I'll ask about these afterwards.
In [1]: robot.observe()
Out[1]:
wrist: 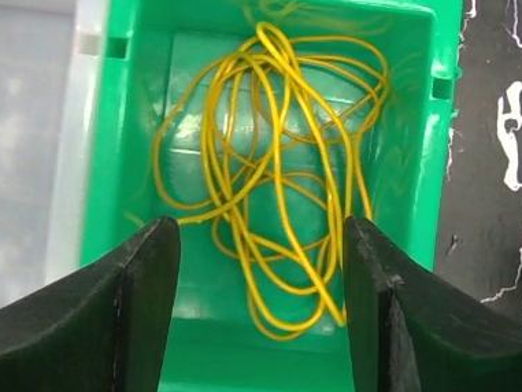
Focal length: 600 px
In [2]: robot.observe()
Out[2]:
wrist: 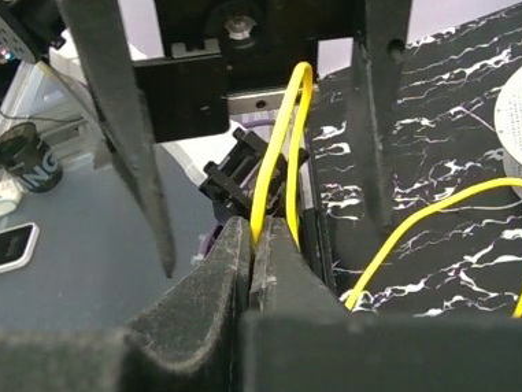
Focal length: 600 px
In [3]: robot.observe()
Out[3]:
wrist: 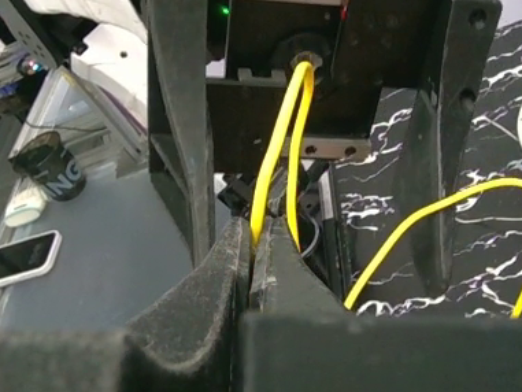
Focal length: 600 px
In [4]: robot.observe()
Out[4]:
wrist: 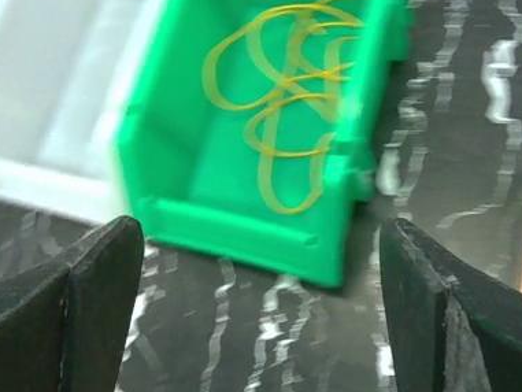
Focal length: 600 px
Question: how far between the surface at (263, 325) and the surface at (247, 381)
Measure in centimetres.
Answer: 3.1 cm

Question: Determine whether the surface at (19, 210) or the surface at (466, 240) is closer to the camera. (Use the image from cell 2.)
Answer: the surface at (466, 240)

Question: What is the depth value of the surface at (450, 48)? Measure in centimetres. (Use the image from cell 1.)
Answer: 20.0 cm

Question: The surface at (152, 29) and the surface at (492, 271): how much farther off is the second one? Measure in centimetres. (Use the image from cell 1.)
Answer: 6.1 cm

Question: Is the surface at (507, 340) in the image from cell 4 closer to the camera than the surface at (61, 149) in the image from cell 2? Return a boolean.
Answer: true

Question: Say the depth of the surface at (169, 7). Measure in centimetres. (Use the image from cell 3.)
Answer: 21.4 cm

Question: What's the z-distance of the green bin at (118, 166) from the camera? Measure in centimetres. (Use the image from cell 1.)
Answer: 20.2 cm

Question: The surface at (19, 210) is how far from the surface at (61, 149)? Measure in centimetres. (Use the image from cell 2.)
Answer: 12.8 cm

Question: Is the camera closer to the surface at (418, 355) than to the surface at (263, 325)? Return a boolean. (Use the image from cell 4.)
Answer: true

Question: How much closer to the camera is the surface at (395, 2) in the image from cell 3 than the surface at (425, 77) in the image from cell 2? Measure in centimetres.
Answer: 52.3 cm

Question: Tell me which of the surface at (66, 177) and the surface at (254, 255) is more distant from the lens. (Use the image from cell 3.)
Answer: the surface at (66, 177)

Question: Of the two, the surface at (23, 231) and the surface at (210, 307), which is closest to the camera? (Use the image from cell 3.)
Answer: the surface at (210, 307)

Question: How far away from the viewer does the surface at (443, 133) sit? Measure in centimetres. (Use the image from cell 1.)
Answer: 20.2 cm

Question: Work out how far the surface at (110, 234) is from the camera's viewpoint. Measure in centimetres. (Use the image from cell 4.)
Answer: 12.7 cm

